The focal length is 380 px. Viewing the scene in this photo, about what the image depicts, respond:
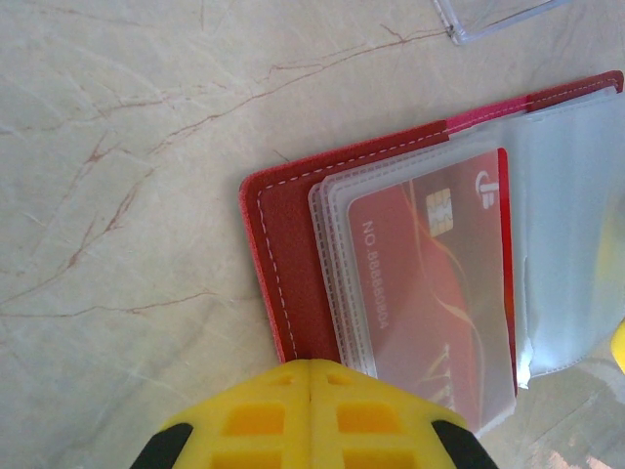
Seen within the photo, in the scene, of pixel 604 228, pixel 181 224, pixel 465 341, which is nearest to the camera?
pixel 181 224

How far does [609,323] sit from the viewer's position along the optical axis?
0.152m

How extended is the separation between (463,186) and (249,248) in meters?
0.056

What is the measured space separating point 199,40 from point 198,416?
0.223 feet

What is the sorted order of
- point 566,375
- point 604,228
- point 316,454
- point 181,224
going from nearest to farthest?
point 316,454, point 181,224, point 604,228, point 566,375

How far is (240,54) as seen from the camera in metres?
0.076

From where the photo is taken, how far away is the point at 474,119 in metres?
0.108

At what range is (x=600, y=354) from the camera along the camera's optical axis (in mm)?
192

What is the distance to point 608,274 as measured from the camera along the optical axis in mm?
146

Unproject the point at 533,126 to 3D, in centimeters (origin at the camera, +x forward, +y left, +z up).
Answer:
(11.3, -6.8, 3.2)

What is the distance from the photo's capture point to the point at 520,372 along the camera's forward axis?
13.0 centimetres

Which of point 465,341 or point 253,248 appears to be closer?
point 253,248

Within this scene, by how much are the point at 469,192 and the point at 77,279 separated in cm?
9.0

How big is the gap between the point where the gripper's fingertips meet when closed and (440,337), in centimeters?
3.7

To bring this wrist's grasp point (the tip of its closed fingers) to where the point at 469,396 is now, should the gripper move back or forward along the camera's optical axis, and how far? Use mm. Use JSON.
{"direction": "forward", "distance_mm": 21}

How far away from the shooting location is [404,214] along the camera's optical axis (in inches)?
3.50

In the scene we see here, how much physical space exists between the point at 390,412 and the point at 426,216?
4.6 centimetres

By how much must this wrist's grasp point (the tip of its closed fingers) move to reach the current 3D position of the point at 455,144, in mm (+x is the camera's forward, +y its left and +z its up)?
(2, -36, 58)

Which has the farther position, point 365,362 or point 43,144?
point 365,362

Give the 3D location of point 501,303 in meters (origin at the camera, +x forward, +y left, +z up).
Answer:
(0.113, -0.058, -0.020)

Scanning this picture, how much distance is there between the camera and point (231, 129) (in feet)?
0.255

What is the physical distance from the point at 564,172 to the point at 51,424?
151 millimetres

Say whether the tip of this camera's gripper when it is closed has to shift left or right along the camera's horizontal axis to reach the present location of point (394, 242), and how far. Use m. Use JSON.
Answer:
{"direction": "right", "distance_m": 0.019}

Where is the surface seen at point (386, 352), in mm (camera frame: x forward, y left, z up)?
(94, -19, -28)

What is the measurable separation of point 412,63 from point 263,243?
62 mm

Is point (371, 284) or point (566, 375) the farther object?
point (566, 375)

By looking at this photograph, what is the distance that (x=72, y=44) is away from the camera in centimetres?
6.2
